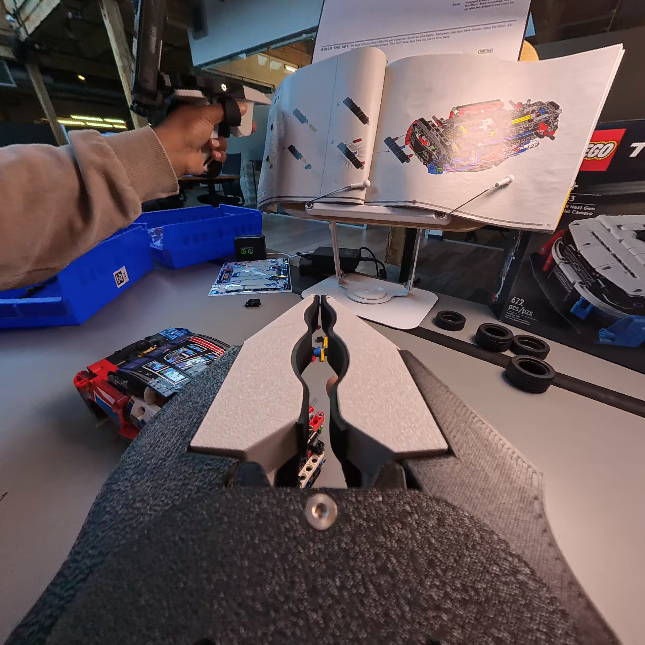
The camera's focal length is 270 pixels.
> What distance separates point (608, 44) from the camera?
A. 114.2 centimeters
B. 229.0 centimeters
B.
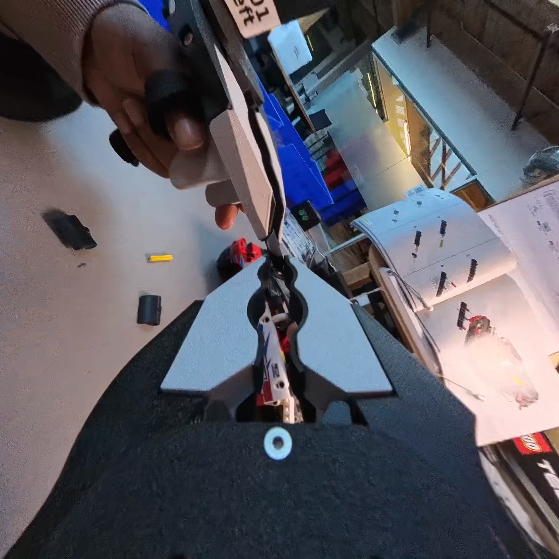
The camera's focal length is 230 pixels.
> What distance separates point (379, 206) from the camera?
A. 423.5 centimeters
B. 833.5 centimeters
A.
